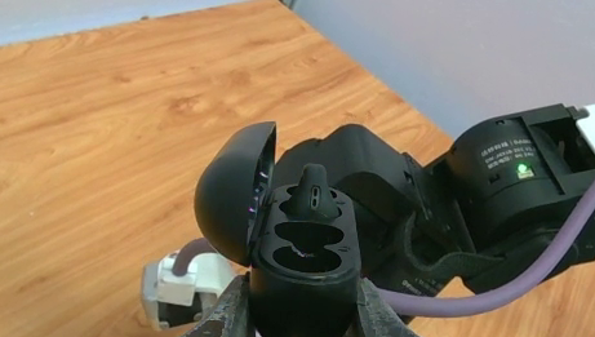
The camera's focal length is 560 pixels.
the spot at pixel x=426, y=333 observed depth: 54.3 centimetres
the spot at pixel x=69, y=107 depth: 57.1 centimetres
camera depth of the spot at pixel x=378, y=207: 26.2 centimetres
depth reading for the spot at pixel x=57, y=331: 39.8 centimetres
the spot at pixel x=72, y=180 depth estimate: 50.6 centimetres
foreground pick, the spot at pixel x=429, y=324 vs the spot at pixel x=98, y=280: the spot at pixel x=98, y=280
